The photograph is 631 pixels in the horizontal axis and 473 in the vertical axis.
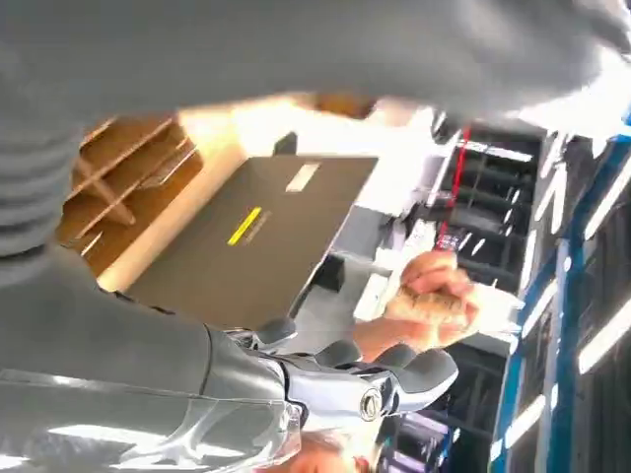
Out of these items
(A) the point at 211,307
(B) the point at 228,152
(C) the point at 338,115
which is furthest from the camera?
(C) the point at 338,115

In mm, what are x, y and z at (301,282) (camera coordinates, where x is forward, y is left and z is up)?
(490, 15, -52)

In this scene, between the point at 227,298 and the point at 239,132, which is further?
the point at 239,132

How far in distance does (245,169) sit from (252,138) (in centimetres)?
7.0

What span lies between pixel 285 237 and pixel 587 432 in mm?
4139

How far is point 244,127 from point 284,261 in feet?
0.990

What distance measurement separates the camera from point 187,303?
0.521m

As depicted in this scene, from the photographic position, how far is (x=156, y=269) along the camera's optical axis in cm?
59.1

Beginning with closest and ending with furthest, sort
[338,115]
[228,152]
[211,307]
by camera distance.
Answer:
[211,307] → [228,152] → [338,115]

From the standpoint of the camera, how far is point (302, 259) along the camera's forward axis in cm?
51.7

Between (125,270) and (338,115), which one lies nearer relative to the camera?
(125,270)

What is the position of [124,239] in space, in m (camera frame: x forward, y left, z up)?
(0.370, 0.160, -0.003)

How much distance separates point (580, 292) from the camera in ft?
13.852

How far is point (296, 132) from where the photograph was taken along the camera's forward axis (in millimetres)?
916

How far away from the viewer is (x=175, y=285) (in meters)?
0.553

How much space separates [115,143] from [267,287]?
0.219 m

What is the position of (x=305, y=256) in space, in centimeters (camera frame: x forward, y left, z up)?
(51.9, 1.1, -2.4)

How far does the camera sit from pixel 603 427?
10.723ft

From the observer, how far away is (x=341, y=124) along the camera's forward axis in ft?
2.883

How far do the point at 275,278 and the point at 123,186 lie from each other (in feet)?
0.653

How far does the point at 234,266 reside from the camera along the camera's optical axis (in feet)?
1.796

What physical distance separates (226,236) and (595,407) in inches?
161.26
